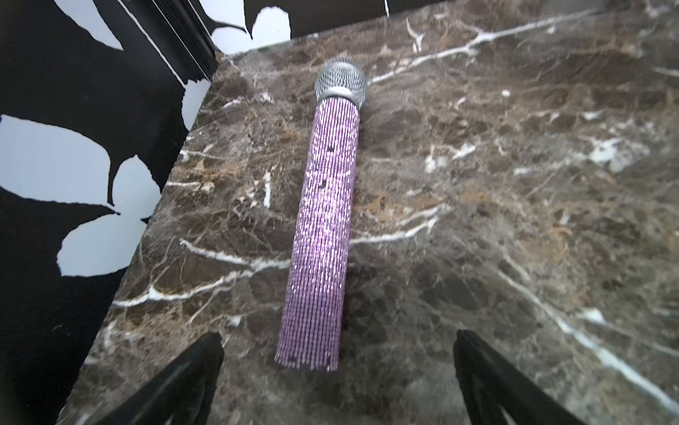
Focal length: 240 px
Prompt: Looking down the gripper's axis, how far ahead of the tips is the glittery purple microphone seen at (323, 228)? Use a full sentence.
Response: For the fingertips to be even with the glittery purple microphone seen at (323, 228), the arm must advance 2.6 in.

